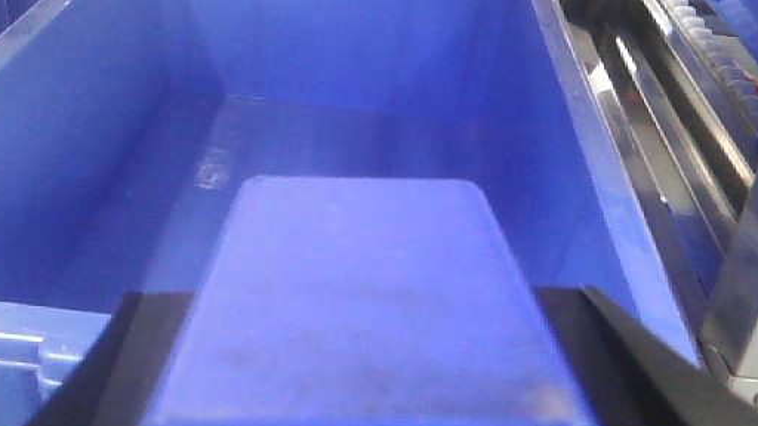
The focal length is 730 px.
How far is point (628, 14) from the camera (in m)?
0.995
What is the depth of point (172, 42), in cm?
68.9
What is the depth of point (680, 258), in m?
0.596
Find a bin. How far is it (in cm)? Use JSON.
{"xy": [209, 56], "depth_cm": 70.1}
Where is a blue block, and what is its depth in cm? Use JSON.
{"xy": [367, 367], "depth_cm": 7.0}
